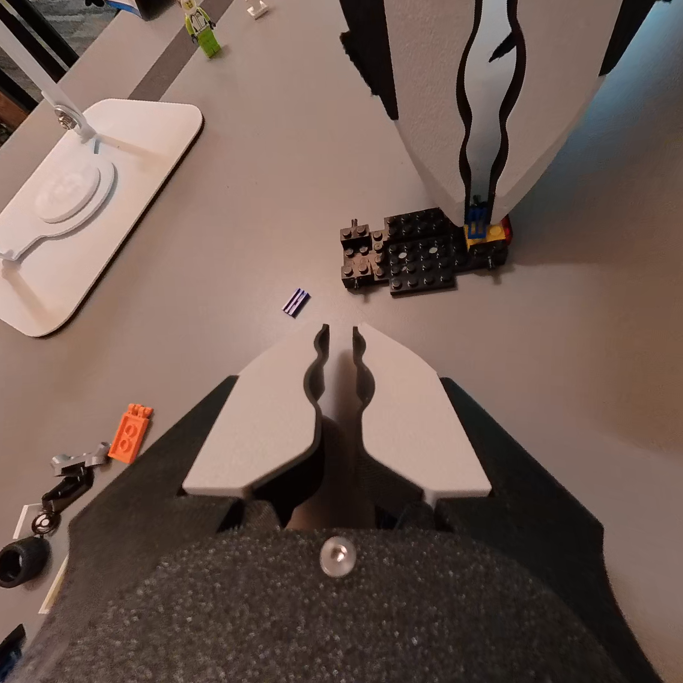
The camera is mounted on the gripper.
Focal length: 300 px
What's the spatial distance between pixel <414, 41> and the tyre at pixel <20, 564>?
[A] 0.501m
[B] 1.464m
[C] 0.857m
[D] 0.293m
D

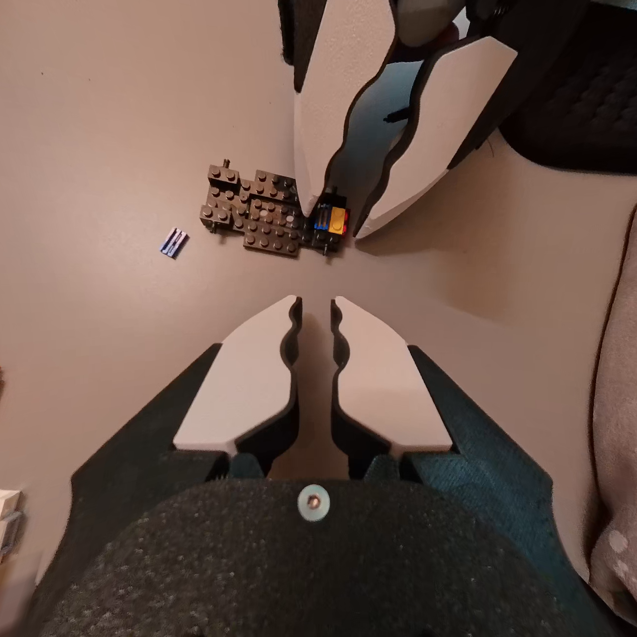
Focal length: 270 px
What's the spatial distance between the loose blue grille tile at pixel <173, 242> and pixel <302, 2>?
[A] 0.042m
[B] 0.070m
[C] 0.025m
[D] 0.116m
D

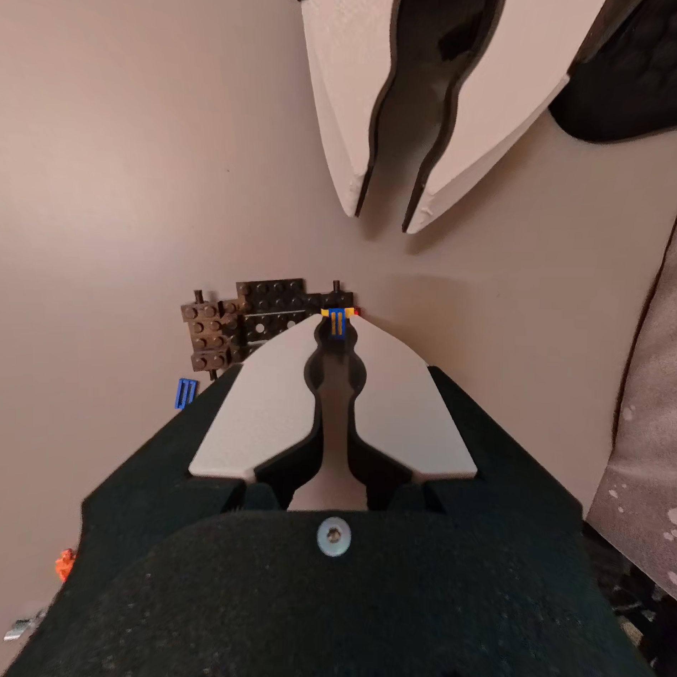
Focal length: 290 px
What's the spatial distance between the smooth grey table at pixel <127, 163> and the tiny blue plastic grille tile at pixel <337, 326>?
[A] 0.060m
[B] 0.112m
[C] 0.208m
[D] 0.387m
B

